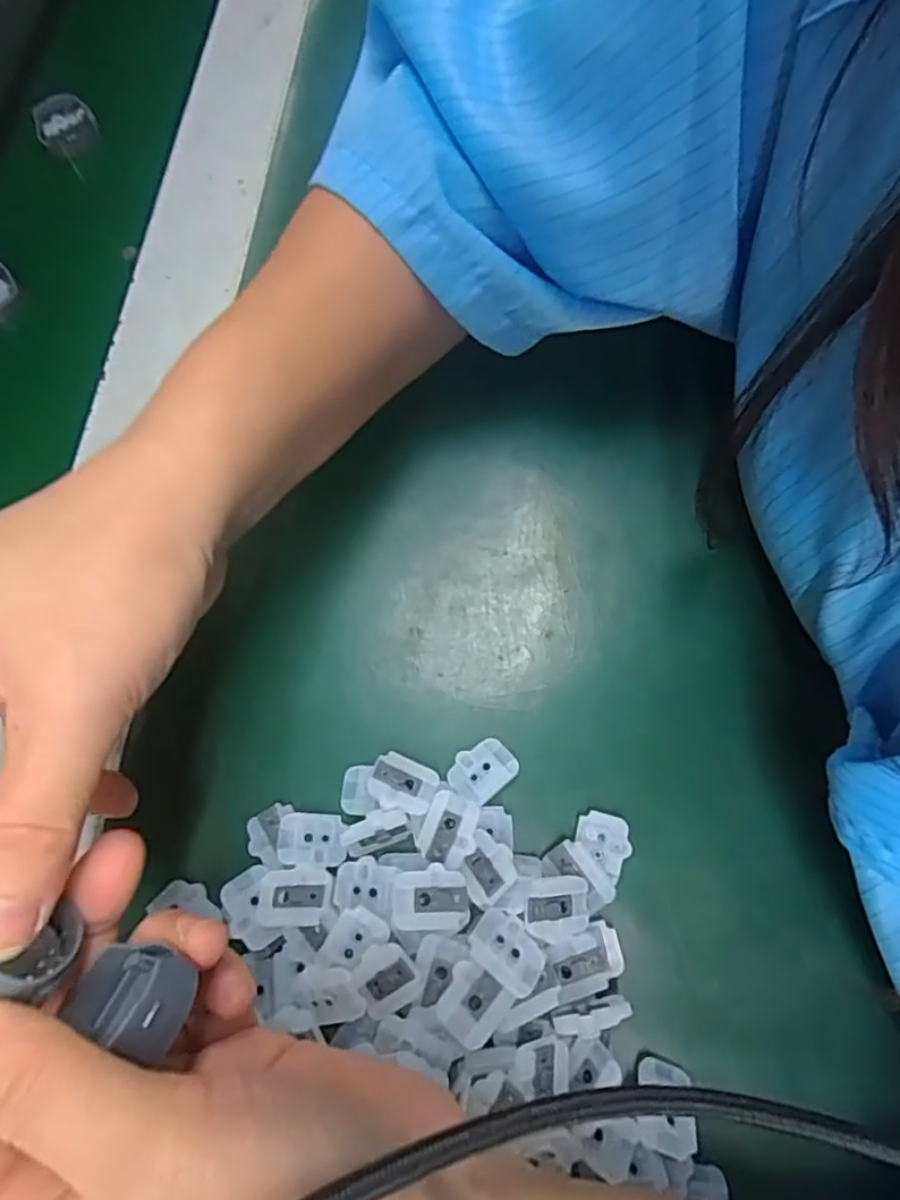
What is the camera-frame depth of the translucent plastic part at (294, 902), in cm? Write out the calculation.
Edges: (258, 897), (330, 897)
Physical span across the view ≈ 2.2 cm
Span in pixels = 330 - 258 = 72 px
Focal length ≈ 670 px
Depth = focal length · physical span / span in pixels = 670 · 2.2 / 72 = 20.5 cm
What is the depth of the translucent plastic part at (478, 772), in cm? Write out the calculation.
Edges: (457, 793), (506, 748)
Physical span across the view ≈ 2.2 cm
Span in pixels = √((506 - 457)² + (793 - 748)²) = 67 px
Depth = focal length · physical span / span in pixels = 670 · 2.2 / 67 = 22.0 cm
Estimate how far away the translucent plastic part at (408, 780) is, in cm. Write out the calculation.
Edges: (371, 771), (432, 799)
Physical span across the view ≈ 2.2 cm
Span in pixels = √((432 - 371)² + (799 - 771)²) = 67 px
Depth = focal length · physical span / span in pixels = 670 · 2.2 / 67 = 22.0 cm
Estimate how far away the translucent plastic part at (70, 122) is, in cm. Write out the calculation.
Edges: (34, 125), (99, 126)
Physical span across the view ≈ 3.3 cm
Span in pixels = √((99 - 34)² + (126 - 125)²) = 65 px
Depth = focal length · physical span / span in pixels = 670 · 3.3 / 65 = 34.0 cm
